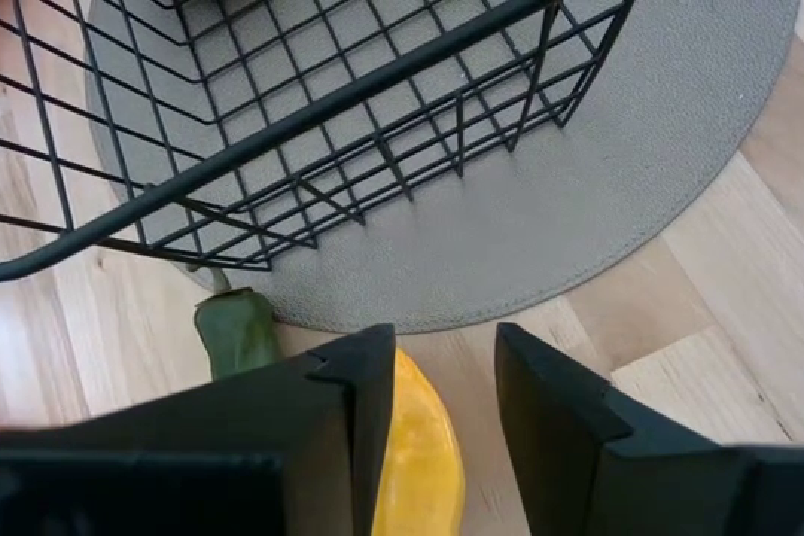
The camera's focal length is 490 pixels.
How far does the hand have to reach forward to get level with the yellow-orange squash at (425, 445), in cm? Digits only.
3.9
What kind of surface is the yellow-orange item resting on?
A light wooden surface
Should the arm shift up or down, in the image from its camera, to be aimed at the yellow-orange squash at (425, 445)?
down
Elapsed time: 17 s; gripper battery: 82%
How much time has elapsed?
17 s
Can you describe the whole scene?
A black wire basket sits on a grey textured mat with a rounded edge, on top of a light wood surface. A dark green pepper and a smooth yellow-orange object lie near the mat. Two dark gripper jaws reach in from the bottom of the view.
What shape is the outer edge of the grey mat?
Curved and rounded
